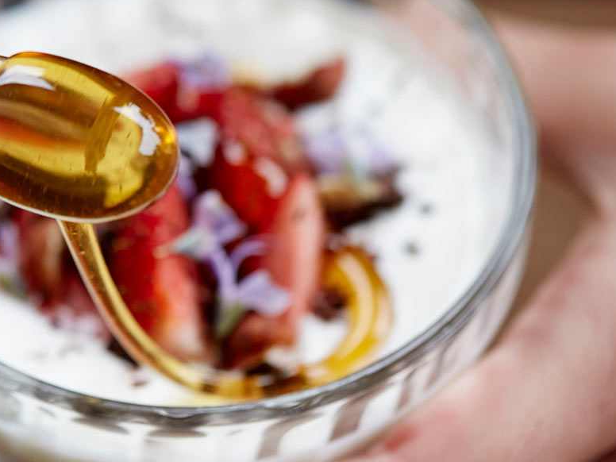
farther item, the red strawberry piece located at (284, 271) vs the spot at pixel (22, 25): spot at pixel (22, 25)
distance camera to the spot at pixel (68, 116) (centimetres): 18.1
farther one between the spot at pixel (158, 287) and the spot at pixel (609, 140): spot at pixel (609, 140)
